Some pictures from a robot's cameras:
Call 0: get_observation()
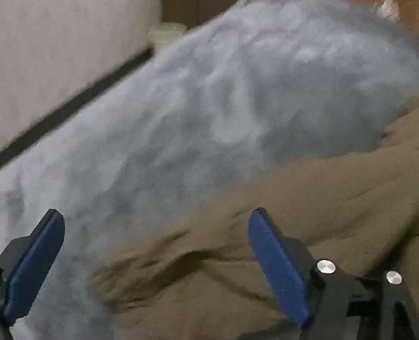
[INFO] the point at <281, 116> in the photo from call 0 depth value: 43.1 centimetres
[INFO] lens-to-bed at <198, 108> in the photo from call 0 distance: 43.4 centimetres
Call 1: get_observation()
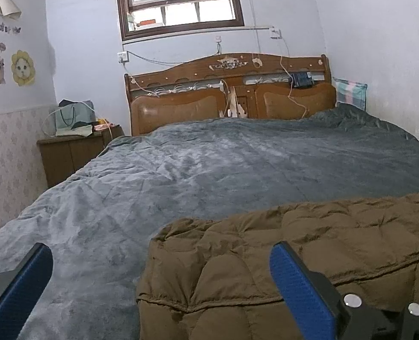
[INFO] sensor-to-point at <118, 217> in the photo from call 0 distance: 27.1 centimetres
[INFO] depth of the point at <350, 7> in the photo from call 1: 149.9 centimetres
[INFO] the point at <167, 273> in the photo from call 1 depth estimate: 27.3 centimetres
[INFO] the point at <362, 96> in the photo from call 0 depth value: 54.1 centimetres
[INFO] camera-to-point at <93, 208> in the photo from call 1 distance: 66.9 centimetres
